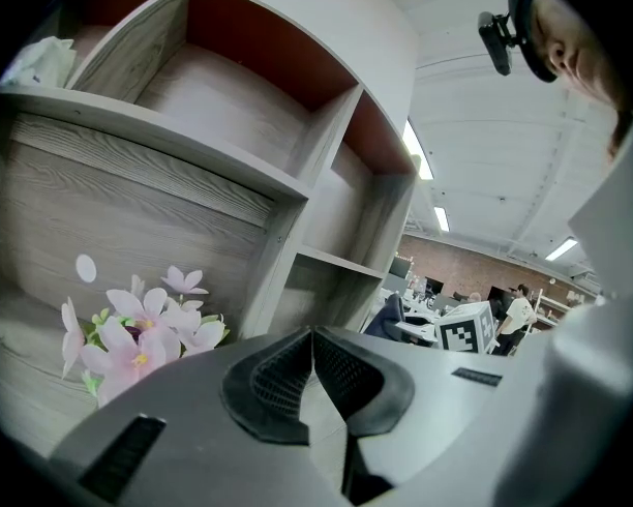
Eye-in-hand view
### Check if the spot at pixel (432, 206) is closer to camera than the spot at pixel (322, 225). Yes or no?
no

### Taking 9 centimetres as the threshold, is the spot at pixel (311, 254) beyond it from the camera? Yes or no?
yes

### farther from camera: the spot at pixel (347, 284) or the spot at pixel (392, 125)?
The spot at pixel (347, 284).

